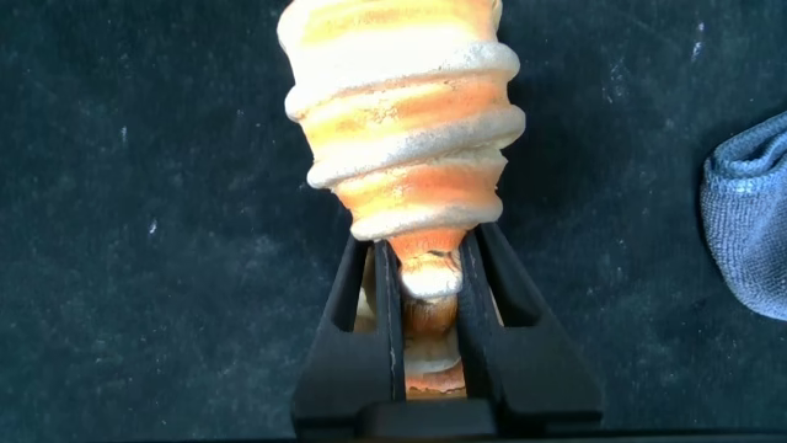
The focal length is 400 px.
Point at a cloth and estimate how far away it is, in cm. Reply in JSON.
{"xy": [750, 211], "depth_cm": 13.0}
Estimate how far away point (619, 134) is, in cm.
12.8
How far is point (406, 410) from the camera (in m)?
0.062
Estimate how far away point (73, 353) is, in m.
0.125
